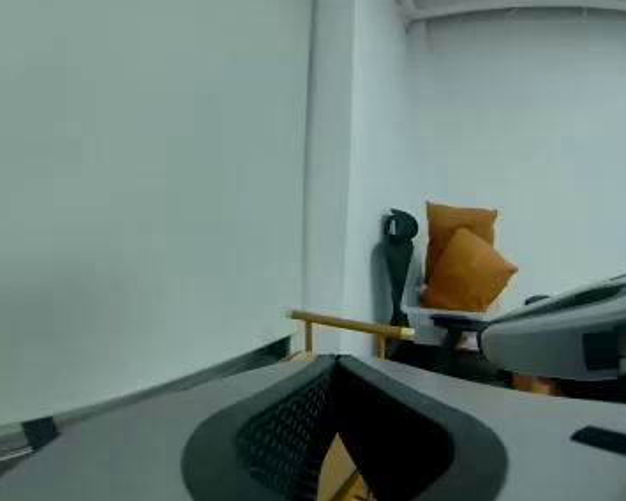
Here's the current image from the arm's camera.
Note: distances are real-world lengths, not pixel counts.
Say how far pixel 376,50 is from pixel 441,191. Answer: ~103.5 centimetres.
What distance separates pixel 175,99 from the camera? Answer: ~57.3 centimetres.
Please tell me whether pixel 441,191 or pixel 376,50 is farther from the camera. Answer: Pixel 441,191.
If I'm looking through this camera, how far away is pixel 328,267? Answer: ~103.3 centimetres.
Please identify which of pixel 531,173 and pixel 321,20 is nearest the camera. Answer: Pixel 321,20.
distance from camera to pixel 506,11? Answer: ~125.5 centimetres.
